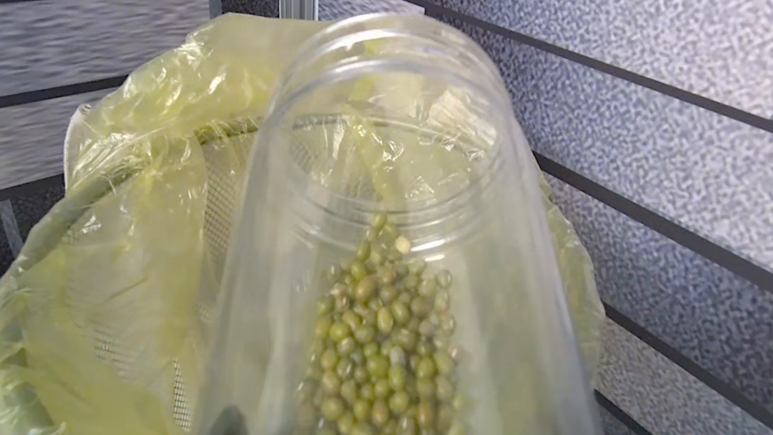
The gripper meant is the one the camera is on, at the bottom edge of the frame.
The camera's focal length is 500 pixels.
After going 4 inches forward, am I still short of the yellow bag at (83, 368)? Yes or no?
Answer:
no
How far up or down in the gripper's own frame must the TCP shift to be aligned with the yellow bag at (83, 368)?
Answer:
The gripper should go 2.1 inches down.
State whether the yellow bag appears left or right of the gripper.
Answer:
Hmm, left.
